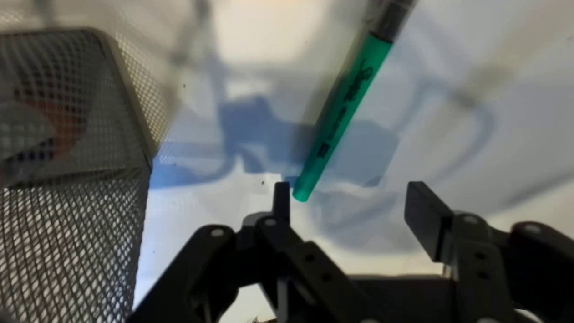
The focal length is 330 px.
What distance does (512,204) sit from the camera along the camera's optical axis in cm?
21.0

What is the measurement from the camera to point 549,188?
8.00 inches

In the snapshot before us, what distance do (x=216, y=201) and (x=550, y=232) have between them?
0.147 meters

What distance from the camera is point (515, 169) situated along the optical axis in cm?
19.0

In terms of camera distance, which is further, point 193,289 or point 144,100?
point 144,100

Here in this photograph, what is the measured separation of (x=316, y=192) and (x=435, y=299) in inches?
4.13

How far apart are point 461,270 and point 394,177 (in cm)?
10.0

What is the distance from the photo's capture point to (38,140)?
0.094 m

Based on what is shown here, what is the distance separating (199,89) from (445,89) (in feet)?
0.363

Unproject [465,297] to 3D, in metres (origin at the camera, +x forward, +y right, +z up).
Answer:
(0.076, 0.041, -0.031)

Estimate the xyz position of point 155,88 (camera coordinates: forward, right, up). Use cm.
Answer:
(14.1, -5.5, 3.1)

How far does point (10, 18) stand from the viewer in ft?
0.391

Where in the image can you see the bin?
(77,252)

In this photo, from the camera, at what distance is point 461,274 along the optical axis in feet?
0.288

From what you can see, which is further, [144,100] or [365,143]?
[365,143]

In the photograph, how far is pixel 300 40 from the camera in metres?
0.133

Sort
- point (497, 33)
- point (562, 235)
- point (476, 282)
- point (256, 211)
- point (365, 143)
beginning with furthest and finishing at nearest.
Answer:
1. point (256, 211)
2. point (365, 143)
3. point (497, 33)
4. point (562, 235)
5. point (476, 282)

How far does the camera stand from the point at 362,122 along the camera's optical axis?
16.1 centimetres
